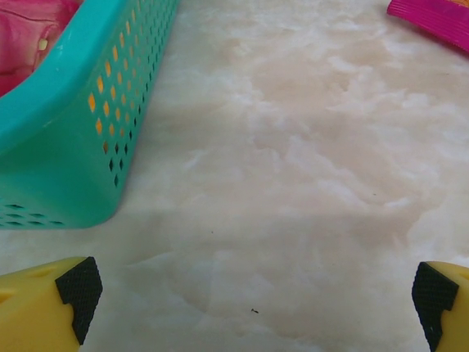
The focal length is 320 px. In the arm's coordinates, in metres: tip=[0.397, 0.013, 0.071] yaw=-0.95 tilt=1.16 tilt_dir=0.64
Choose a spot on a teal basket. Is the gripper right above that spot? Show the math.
Teal basket: at (119, 123)
Spot straight below the gripper: (258, 325)
Error right in the picture: about -0.072 m
Error up in the picture: about 0.086 m
Picture right, in the arm's axes = (cos(yaw), sin(yaw)) = (cos(-0.95), sin(-0.95)) = (0.582, -0.813)
Picture up, in the arm's axes = (-sin(yaw), cos(yaw)) = (0.813, 0.582)
Move = error right * picture right + error up * picture up = -0.072 * (0.582, -0.813) + 0.086 * (0.813, 0.582) = (0.028, 0.109) m
Target = tip + move = (0.397, 0.013) + (0.028, 0.109) = (0.425, 0.122) m
Length of the move = sqrt(0.028^2 + 0.109^2) = 0.113 m
Lined up (within 0.02 m)? 0.113 >= 0.02, so no
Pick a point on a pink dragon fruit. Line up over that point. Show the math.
Pink dragon fruit: at (21, 24)
Spot straight below the gripper: (258, 325)
Error right in the picture: about -0.124 m
Error up in the picture: about 0.126 m
Picture right, in the arm's axes = (cos(yaw), sin(yaw)) = (cos(-0.95), sin(-0.95)) = (0.582, -0.813)
Picture up, in the arm's axes = (-sin(yaw), cos(yaw)) = (0.813, 0.582)
Move = error right * picture right + error up * picture up = -0.124 * (0.582, -0.813) + 0.126 * (0.813, 0.582) = (0.030, 0.174) m
Target = tip + move = (0.397, 0.013) + (0.030, 0.174) = (0.427, 0.187) m
Length of the move = sqrt(0.030^2 + 0.174^2) = 0.177 m
Lined up to begin with (within 0.02 m)? 0.177 >= 0.02, so no
